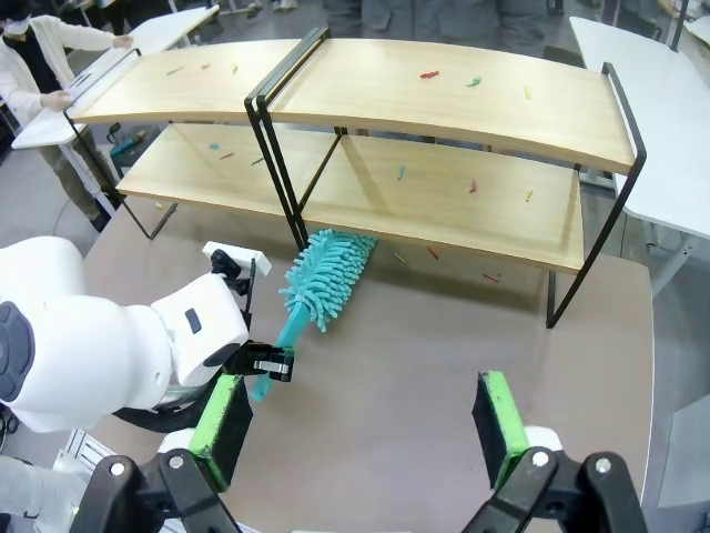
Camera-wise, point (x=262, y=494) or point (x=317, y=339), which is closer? Point (x=262, y=494).
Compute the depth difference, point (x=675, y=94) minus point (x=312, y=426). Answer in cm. 33 centimeters.
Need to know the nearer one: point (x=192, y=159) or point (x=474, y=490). Point (x=474, y=490).
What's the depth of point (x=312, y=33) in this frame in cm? 49 centimeters.
